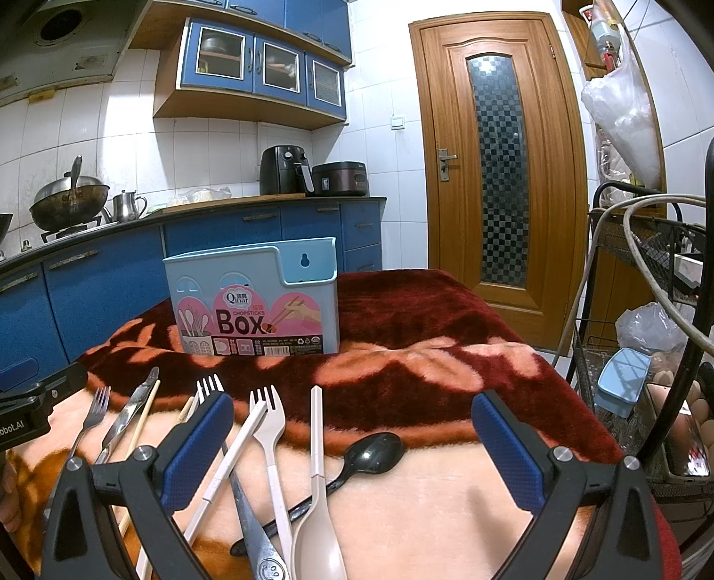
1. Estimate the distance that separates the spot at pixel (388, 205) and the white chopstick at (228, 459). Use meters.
1.632 meters
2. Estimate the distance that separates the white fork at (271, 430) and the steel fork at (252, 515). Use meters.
0.064 meters
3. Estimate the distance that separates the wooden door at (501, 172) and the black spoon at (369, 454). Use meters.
1.488 meters
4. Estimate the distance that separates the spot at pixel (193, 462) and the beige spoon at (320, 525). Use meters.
0.076 meters
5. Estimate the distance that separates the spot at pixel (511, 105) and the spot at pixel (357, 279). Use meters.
1.335 meters
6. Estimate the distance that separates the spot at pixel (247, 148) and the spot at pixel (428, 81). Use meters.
1.072 meters
